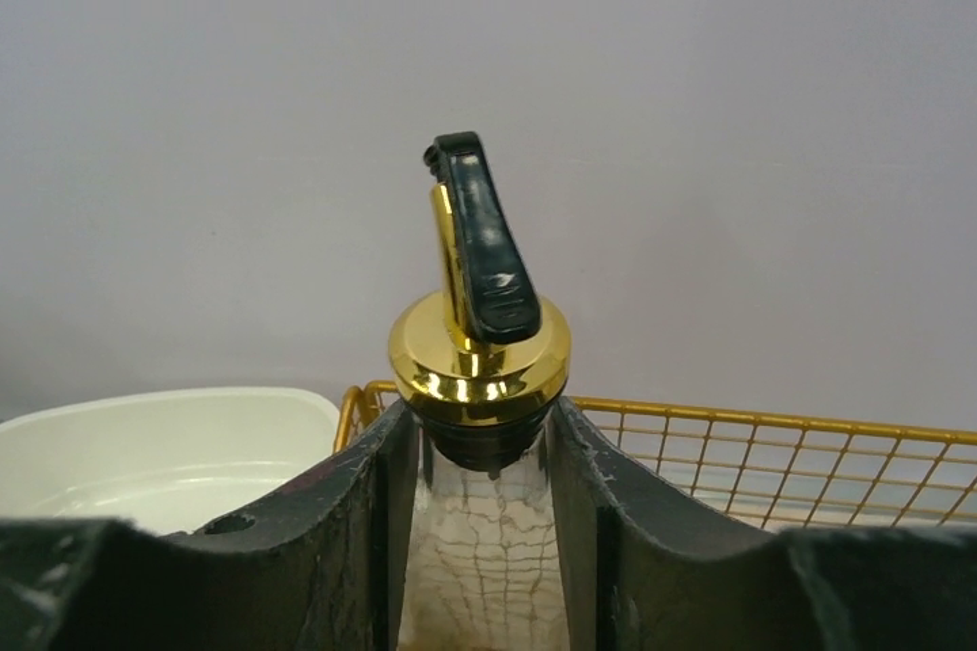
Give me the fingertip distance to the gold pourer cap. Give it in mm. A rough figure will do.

51

